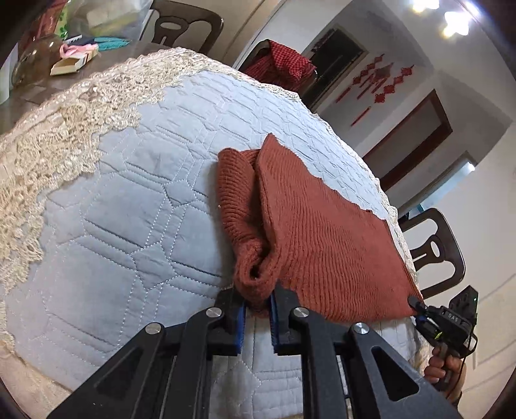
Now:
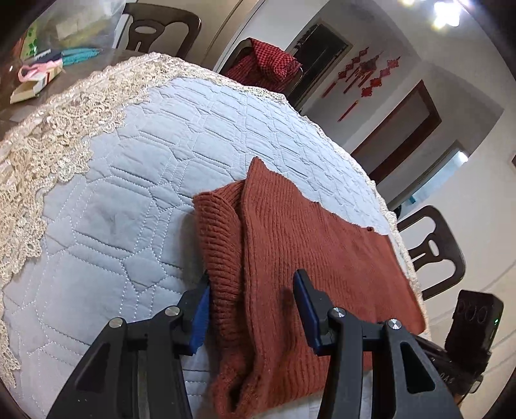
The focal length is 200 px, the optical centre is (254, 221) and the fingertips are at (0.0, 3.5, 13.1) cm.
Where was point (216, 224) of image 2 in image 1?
[237, 167]
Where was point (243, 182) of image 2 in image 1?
[258, 150]
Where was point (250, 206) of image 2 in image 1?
[263, 164]
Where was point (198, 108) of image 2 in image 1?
[222, 96]
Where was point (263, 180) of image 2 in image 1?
[275, 149]
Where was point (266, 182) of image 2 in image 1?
[278, 152]
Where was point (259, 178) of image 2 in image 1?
[272, 147]
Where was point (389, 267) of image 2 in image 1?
[386, 245]
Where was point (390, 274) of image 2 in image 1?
[386, 251]
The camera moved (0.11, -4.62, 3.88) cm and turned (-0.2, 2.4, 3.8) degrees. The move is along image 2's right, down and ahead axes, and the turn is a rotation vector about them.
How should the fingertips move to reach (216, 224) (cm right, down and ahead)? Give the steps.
In image 1: (237, 167)
Lens distortion: small
Corrected for the turn = (237, 167) rotated by (0.2, -2.4, -3.8) degrees = (225, 168)
Shift in y = 168 - 224 = -56 px
Pixels from centre = 168 - 221 = -53 px
Depth = (focal length * move down - pixels from centre * move ahead) / shift = (200 * (-4.62) - (-53) * 3.88) / (-56) = (-924 - (-205.64)) / (-56) = -718.36 / (-56) = 12.8 cm
Right of the camera = (x - centre x) * depth / focal length = (216 - 254) * 12.8 / 200 = -2.4 cm
Down from the camera = (y - centre y) * depth / focal length = (224 - 221) * 12.8 / 200 = 0.2 cm
Offset = (right, down, depth) - fingertips = (-2.4, 0.2, 12.8) - (0.0, 3.5, 13.1) = (-2.4, -3.3, -0.3) cm
Between the fingers? no
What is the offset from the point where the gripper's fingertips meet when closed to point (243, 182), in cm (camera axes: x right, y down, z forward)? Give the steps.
In image 1: (258, 150)
Lens distortion: too large to triangulate
Depth: about 17.7 cm
Right of the camera: about -1.1 cm
Down from the camera: about -3.6 cm
Offset = (right, down, depth) - fingertips = (-1.1, -3.6, 17.7) - (0.0, 3.5, 13.1) = (-1.1, -7.1, 4.6) cm
Between the fingers? no
